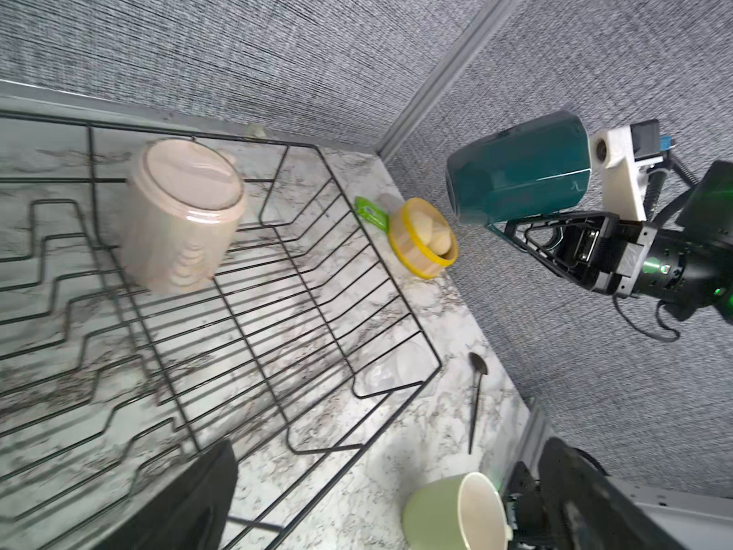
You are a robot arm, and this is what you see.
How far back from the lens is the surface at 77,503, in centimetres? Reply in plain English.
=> It's about 23.1 cm away.
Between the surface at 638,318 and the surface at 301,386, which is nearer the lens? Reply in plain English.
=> Closer: the surface at 301,386
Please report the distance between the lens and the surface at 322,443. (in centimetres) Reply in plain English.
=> Roughly 35.7 cm from the viewpoint.
